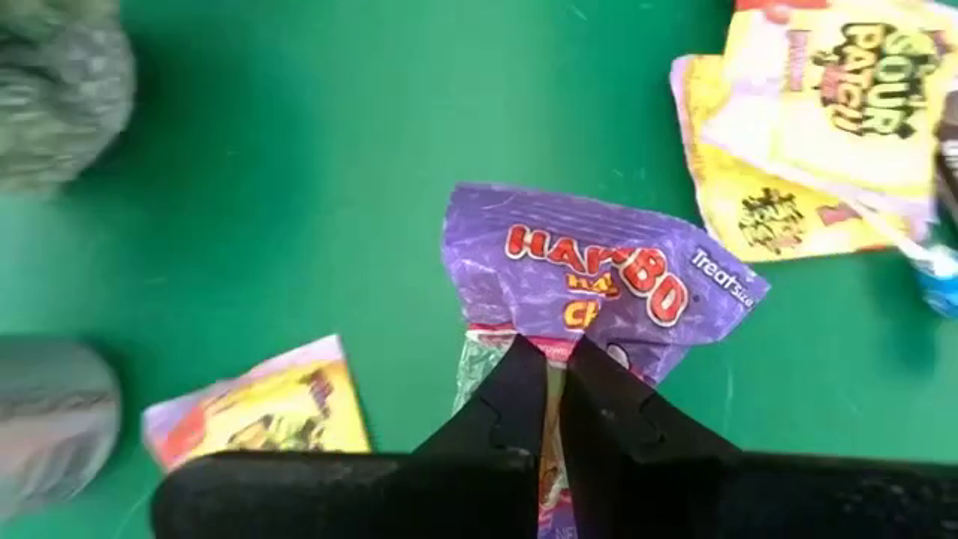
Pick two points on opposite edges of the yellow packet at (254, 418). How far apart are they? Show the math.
Actual size ≈ 7.9 cm
Edge pixels: (148, 448), (353, 392)
Size in pixels = √((353 − 148)² + (448 − 392)²) = 213 px
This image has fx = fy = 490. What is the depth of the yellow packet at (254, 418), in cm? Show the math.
Distance = focal length × actual size / size in pixels = 490 × 7.9 / 213 = 18.2 cm
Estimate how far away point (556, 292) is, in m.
0.10
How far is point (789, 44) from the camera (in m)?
0.17
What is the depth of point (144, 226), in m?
0.20
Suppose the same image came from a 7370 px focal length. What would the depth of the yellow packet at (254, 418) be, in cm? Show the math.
Distance = focal length × actual size / size in pixels = 7370 × 7.9 / 213 = 273.3 cm
